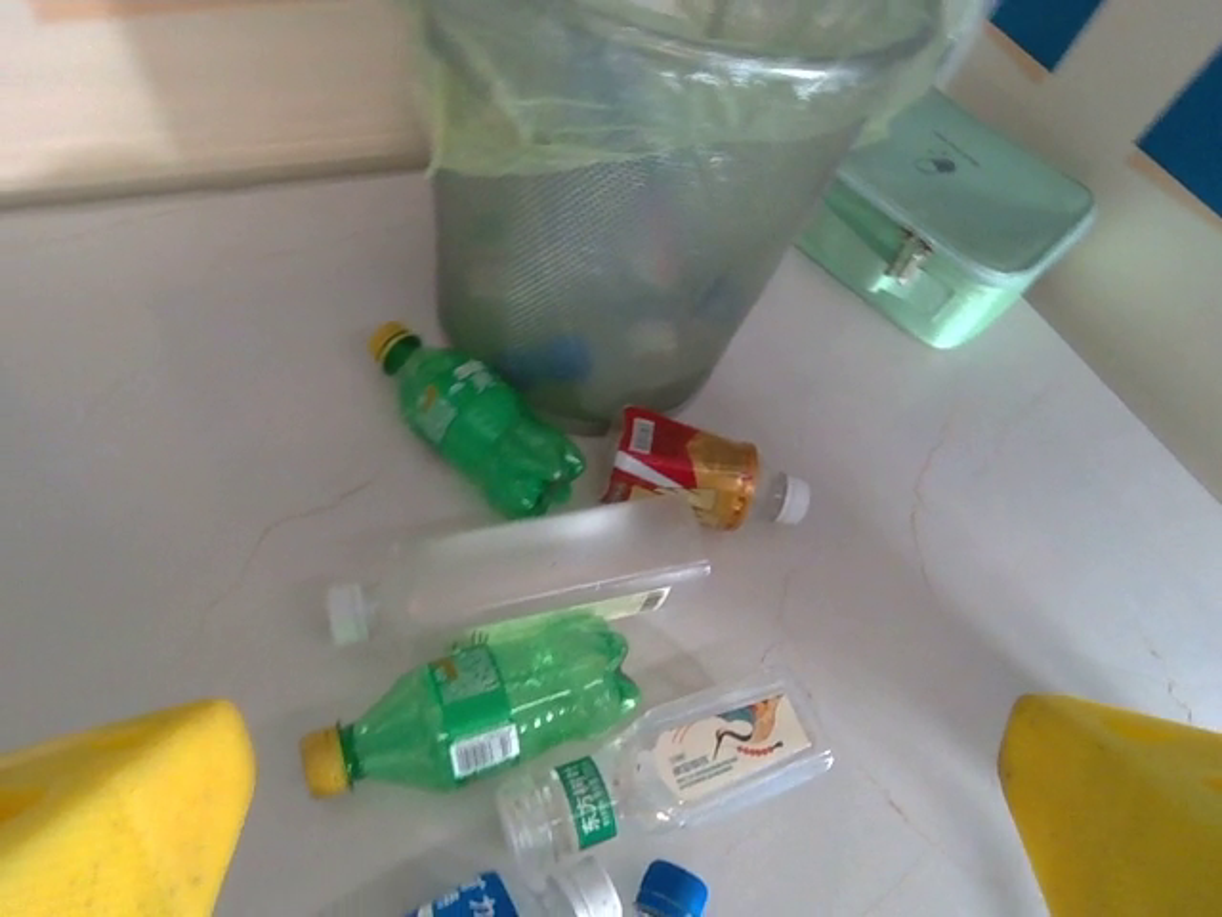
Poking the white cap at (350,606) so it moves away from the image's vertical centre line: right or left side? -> Right.
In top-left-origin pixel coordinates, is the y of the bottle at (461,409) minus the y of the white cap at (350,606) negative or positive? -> Negative.
